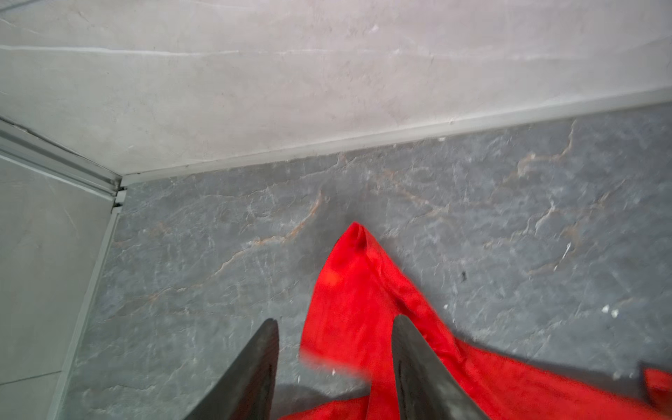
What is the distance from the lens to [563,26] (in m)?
0.245

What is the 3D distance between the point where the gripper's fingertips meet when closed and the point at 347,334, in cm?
19.4

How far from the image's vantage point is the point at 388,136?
0.350m

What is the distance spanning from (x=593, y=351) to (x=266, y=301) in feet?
1.119

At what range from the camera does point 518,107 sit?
1.118ft

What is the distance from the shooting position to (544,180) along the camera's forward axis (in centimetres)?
28.7

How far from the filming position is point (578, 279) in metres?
0.246

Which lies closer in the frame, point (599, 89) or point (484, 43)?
point (484, 43)

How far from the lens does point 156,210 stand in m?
0.386

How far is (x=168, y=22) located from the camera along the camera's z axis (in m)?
0.221

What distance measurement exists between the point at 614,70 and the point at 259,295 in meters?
0.526

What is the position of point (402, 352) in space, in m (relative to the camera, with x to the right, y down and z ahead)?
(0.022, 0.048, 0.079)

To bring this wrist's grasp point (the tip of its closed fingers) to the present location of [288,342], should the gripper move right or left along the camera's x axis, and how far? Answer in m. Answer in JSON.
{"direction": "left", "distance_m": 0.055}

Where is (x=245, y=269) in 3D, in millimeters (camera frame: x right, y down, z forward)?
(-122, 85, 318)

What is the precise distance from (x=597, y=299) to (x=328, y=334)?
279 millimetres

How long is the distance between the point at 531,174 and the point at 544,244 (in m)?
0.082

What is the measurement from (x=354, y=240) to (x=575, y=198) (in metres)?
0.261

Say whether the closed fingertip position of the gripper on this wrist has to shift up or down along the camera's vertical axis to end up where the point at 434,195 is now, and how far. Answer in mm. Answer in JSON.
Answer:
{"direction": "up", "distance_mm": 58}

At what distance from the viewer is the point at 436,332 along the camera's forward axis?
0.246 metres

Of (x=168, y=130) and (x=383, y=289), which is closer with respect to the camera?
(x=383, y=289)

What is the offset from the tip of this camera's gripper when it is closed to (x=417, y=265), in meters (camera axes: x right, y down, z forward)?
(0.097, 0.019, 0.185)

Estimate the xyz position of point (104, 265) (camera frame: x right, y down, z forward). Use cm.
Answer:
(-36.5, 9.4, 37.0)

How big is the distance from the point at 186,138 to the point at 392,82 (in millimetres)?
309

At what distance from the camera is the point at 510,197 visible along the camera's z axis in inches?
11.32

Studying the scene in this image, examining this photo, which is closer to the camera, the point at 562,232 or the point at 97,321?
the point at 562,232
